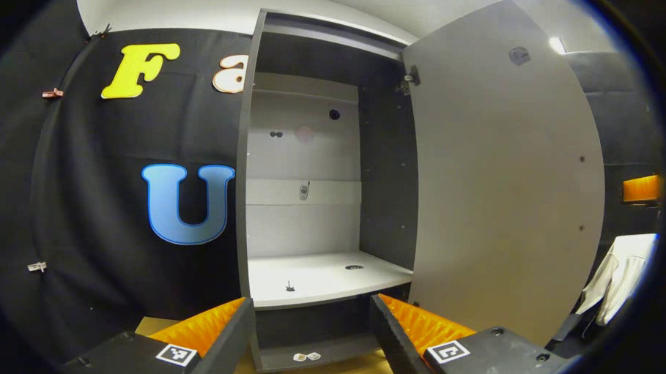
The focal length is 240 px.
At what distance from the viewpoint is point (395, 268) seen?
0.513 m

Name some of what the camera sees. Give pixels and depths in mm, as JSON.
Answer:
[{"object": "grey cabinet", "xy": [311, 165], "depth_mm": 655}]

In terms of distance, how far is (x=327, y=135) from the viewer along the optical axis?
68.0 cm

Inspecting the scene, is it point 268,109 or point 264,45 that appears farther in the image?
point 268,109

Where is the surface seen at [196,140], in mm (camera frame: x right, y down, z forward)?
(-457, -181, 682)

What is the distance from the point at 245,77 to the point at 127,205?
642 mm

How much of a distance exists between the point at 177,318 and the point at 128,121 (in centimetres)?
83.5

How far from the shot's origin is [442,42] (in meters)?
0.353

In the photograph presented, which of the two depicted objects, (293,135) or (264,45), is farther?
(293,135)

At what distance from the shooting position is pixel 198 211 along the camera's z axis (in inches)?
26.68

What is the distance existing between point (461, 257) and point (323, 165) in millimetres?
459

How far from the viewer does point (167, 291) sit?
0.587m

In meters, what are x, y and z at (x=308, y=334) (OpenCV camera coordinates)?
(-0.050, 0.426, 0.485)

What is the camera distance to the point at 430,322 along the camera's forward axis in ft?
0.314

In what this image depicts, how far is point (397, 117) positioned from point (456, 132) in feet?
0.639

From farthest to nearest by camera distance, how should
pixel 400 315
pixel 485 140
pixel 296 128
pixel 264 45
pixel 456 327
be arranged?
pixel 296 128 → pixel 264 45 → pixel 485 140 → pixel 400 315 → pixel 456 327

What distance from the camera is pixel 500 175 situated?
294 millimetres

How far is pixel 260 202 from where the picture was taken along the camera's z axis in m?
0.589
